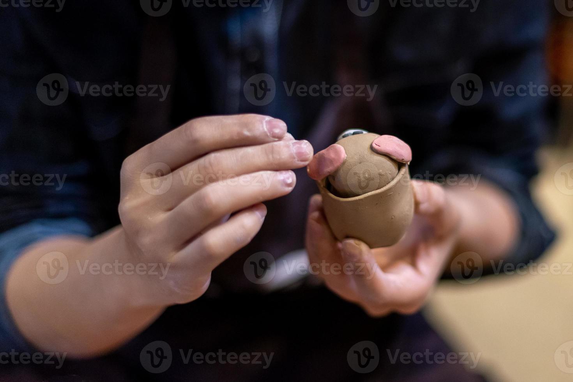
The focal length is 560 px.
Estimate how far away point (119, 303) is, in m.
0.353
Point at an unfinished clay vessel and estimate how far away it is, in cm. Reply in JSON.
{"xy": [368, 195], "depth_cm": 31.3}
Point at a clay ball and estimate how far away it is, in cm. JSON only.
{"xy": [361, 168], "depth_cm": 31.4}
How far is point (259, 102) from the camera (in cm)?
45.7
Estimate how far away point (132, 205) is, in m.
0.308
